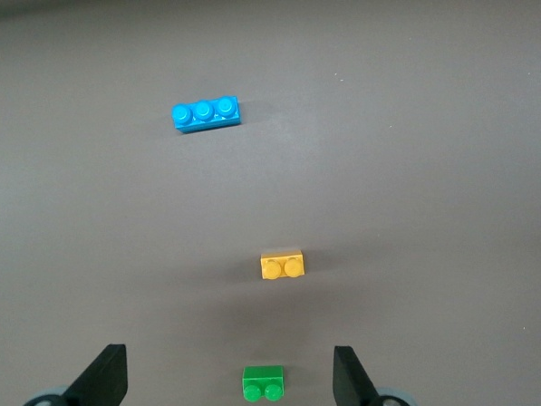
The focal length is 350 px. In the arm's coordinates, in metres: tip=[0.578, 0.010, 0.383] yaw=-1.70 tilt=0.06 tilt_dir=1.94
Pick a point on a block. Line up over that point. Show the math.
Block: pixel (207, 113)
Going straight down, the gripper lands at: (260, 232)
Gap right in the picture: about -0.070 m
Gap up in the picture: about 0.175 m
Picture right, in the arm's axes = (cos(yaw), sin(yaw)) = (cos(-1.70), sin(-1.70)) = (-0.129, -0.992)
Picture up, in the arm's axes = (-sin(yaw), cos(yaw)) = (0.992, -0.129)
Move = gap right * picture right + gap up * picture up = -0.070 * (-0.129, -0.992) + 0.175 * (0.992, -0.129) = (0.183, 0.047) m
New position = tip + move = (0.578, 0.010) + (0.183, 0.047) = (0.761, 0.057) m
Distance to move = sqrt(0.183^2 + 0.047^2) = 0.189 m
Lined up already (within 0.02 m)? 0.189 >= 0.02, so no
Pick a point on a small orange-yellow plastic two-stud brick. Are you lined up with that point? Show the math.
Small orange-yellow plastic two-stud brick: pixel (278, 265)
Going straight down, the gripper lands at: (260, 232)
Gap right in the picture: about 0.026 m
Gap up in the picture: about -0.041 m
Picture right, in the arm's axes = (cos(yaw), sin(yaw)) = (cos(-1.70), sin(-1.70)) = (-0.129, -0.992)
Picture up, in the arm's axes = (-sin(yaw), cos(yaw)) = (0.992, -0.129)
Move = gap right * picture right + gap up * picture up = 0.026 * (-0.129, -0.992) + (-0.041) * (0.992, -0.129) = (-0.044, -0.021) m
New position = tip + move = (0.578, 0.010) + (-0.044, -0.021) = (0.534, -0.011) m
Distance to move = sqrt((-0.044)^2 + (-0.021)^2) = 0.049 m
Lined up (within 0.02 m)? 0.049 >= 0.02, so no
